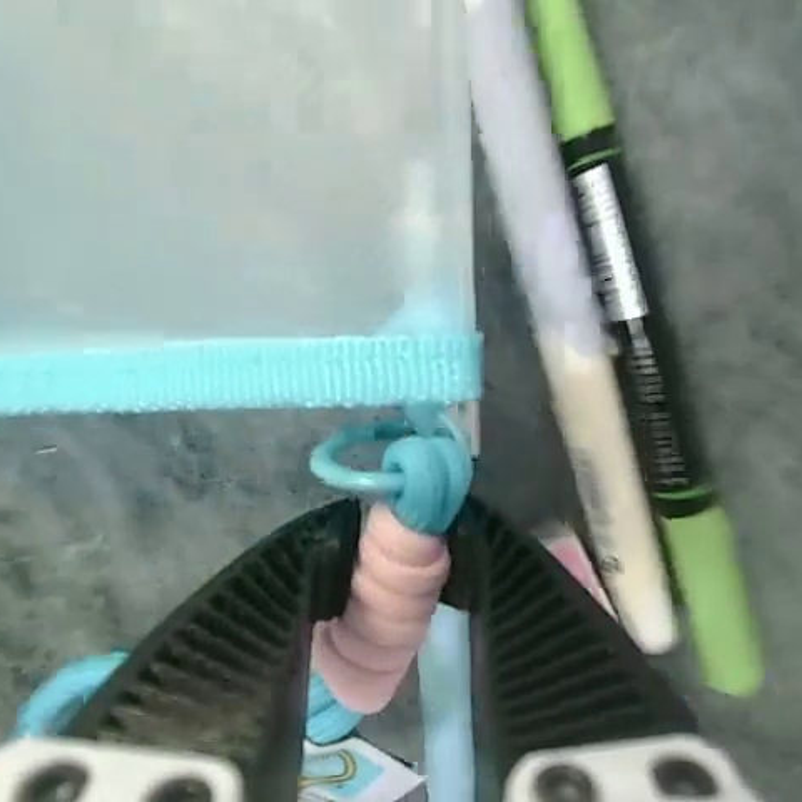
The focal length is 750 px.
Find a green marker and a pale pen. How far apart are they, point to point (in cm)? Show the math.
Green marker: pixel (632, 336), depth ≈ 14.5 cm
Pale pen: pixel (555, 336), depth ≈ 14.8 cm
Gap across the image ≈ 1.4 cm
Depth gap = 14.8 - 14.5 = 0.3 cm
Straight-line distance = √(gap across the image² + depth gap²) = √(1.4² + 0.3²) = 1.4 cm
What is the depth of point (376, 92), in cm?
14.2
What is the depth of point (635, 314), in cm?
14.5
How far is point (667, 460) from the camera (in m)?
0.146
